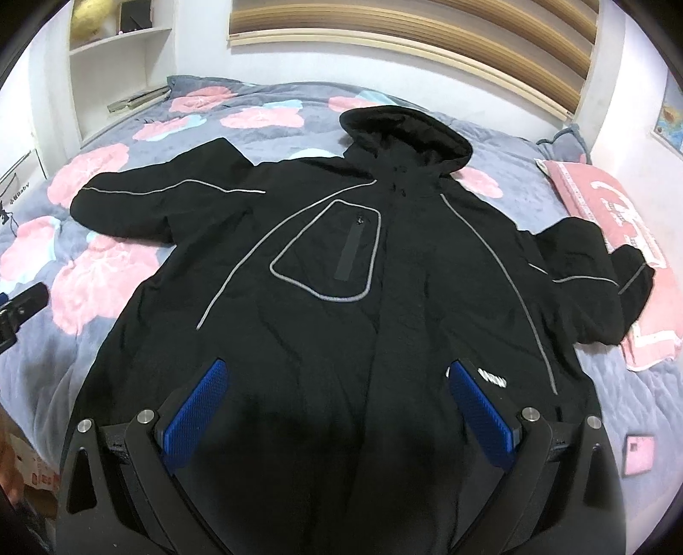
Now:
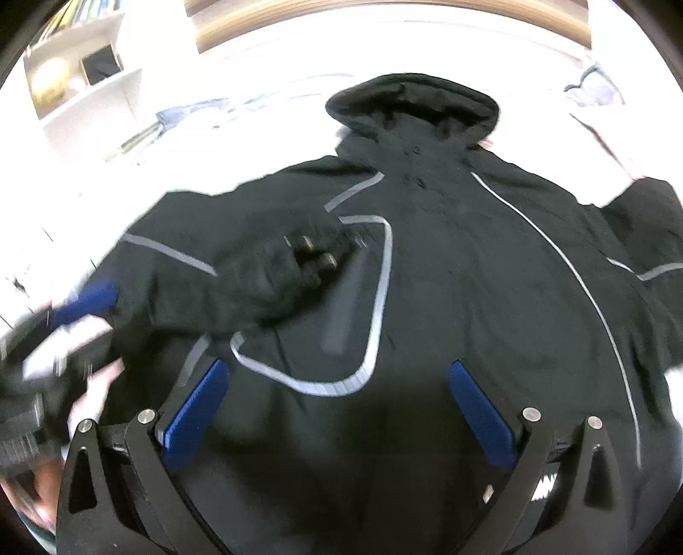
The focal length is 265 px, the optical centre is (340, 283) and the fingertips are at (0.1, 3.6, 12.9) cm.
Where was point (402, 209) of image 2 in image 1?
[388, 207]
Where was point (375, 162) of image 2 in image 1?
[373, 171]
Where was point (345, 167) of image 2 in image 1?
[351, 169]
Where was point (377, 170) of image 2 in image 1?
[374, 177]
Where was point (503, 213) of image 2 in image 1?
[457, 224]
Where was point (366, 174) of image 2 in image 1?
[366, 178]
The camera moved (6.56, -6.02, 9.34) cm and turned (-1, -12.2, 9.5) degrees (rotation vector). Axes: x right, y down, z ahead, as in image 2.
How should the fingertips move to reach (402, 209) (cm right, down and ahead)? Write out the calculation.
In image 1: (388, 207)
Lens distortion: small
With the camera's turn undone = (388, 207) rotated by (1, 12.2, -9.5) degrees = (435, 185)
Parallax in x = 435 - 402 = 33 px
Pixels from centre = 435 - 340 = 95 px
Depth = (focal length · move right - pixels from centre · move ahead) / parallax = (265 · 6.56 - 95 · 9.34) / 33 = (1738.4 - 887.3) / 33 = 851.1 / 33 = 25.8 cm
Right of the camera ≈ 6.3 cm
Down from the camera ≈ -7.5 cm
From the fingertips = (right, down, depth) - fingertips = (6.3, -7.5, 25.8) - (0.1, 3.6, 12.9) = (6.2, -11.1, 12.9) cm
If I closed now, would that point be between the fingertips? no
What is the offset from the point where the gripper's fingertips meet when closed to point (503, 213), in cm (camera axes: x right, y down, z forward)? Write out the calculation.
In image 1: (457, 224)
Lens distortion: large, but it mostly cancels out here
With the camera's turn undone = (457, 224) rotated by (1, 12.2, -9.5) degrees = (519, 185)
Parallax in y = 185 - 213 = -28 px
Pixels from centre = 185 - 283 = -98 px
Depth = (focal length · move down - pixels from centre · move ahead) / parallax = (265 · (-6.02) - (-98) · 9.34) / (-28) = (-1595.3 - (-915.32)) / (-28) = -679.98 / (-28) = 24.3 cm
Right of the camera ≈ 17.9 cm
Down from the camera ≈ -7.6 cm
From the fingertips = (right, down, depth) - fingertips = (17.9, -7.6, 24.3) - (0.1, 3.6, 12.9) = (17.8, -11.2, 11.4) cm
If I closed now, would that point be between the fingertips? no
